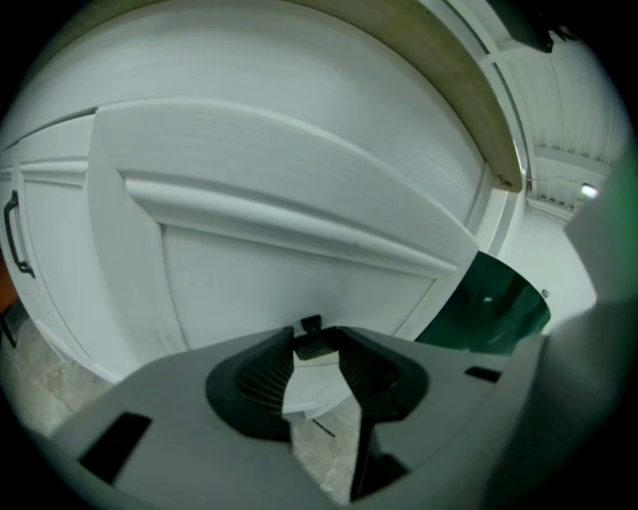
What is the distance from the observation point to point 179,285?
0.227 feet

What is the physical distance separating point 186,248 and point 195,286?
24mm

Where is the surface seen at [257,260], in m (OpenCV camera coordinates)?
(-0.032, 0.002, 0.077)

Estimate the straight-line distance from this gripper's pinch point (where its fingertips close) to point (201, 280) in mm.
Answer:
92

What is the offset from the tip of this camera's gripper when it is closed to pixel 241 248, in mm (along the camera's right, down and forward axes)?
(-47, -57, -38)

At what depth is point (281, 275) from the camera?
0.085 metres

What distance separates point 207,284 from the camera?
0.243ft

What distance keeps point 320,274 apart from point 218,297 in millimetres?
64

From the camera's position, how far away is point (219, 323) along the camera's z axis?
0.290ft

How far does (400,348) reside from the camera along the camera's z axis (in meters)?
0.060

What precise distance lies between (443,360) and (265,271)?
0.318 feet

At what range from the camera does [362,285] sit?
104 mm

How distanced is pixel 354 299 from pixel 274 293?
0.189ft

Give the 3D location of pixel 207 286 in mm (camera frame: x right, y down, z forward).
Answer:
(-64, 18, 75)

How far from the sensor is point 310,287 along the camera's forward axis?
0.310ft

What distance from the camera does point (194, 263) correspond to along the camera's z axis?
0.220ft

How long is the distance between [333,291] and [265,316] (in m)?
0.049

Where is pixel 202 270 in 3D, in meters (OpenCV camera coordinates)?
(-0.063, 0.008, 0.070)

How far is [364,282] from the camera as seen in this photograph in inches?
4.09

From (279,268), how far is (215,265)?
35mm
